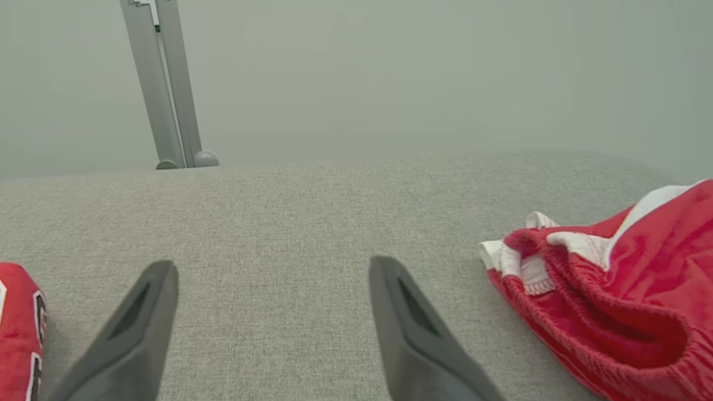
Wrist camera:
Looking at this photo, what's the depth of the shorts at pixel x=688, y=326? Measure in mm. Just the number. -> 193
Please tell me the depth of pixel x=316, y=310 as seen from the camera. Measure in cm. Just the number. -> 27.2
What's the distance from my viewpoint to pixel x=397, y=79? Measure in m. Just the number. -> 0.735
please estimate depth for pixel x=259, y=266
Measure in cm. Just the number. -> 30.1
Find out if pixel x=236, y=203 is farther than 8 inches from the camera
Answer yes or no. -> yes
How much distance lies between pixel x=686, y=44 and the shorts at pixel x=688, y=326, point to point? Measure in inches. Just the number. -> 27.6
